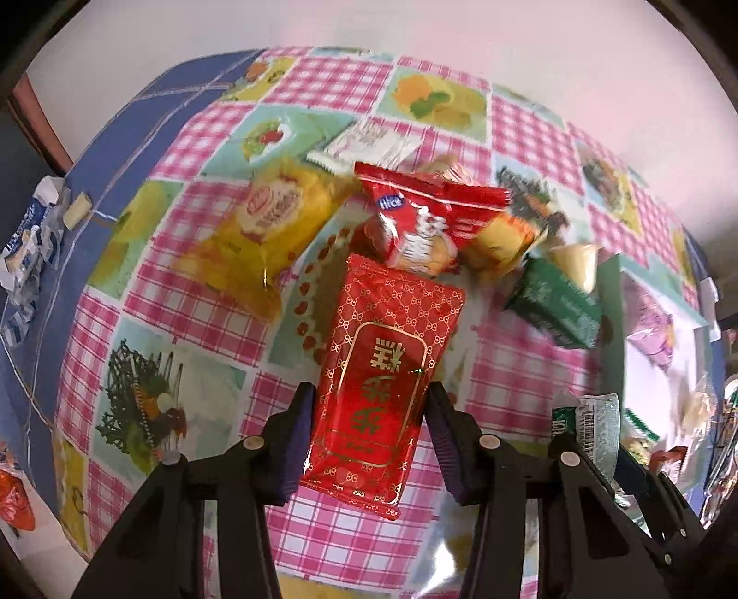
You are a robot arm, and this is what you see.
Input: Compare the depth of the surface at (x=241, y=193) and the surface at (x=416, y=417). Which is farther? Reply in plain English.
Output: The surface at (x=241, y=193) is further away.
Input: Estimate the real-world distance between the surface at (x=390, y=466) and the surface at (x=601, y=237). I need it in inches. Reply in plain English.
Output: I get 11.4 inches.
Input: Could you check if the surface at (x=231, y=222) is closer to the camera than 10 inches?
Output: yes
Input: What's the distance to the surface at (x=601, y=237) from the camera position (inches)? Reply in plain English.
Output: The camera is 8.2 inches from the surface at (x=601, y=237).
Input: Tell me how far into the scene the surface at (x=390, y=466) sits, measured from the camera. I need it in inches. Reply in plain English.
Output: About 4.2 inches from the camera.
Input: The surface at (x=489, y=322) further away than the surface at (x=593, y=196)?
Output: no
